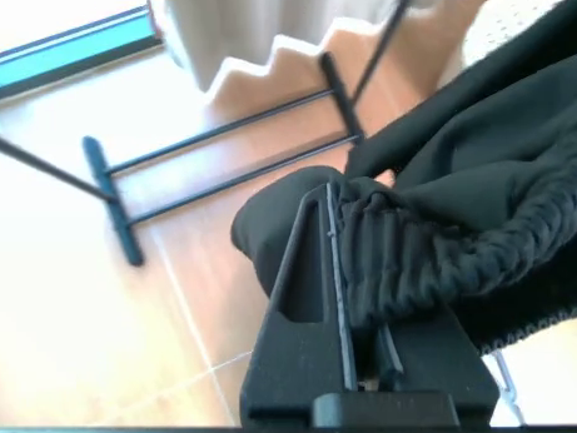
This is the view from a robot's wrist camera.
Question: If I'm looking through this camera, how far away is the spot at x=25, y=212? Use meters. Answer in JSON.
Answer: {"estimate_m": 1.21}

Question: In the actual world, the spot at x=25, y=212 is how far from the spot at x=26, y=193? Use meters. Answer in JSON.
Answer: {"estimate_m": 0.05}

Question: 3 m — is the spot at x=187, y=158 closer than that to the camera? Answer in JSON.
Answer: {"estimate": true}

